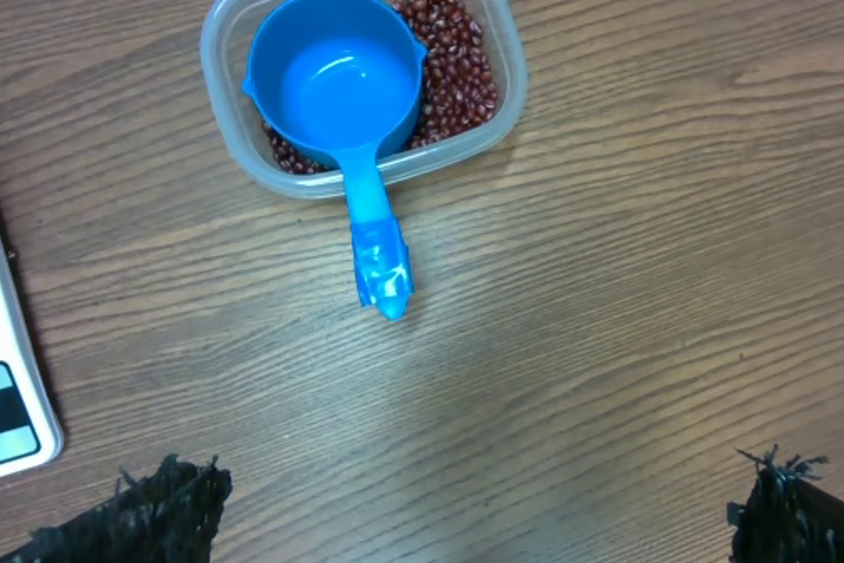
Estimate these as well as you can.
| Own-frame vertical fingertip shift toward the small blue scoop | Up. |
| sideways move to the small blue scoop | Left 9.0 cm. |
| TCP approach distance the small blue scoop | 27.8 cm. |
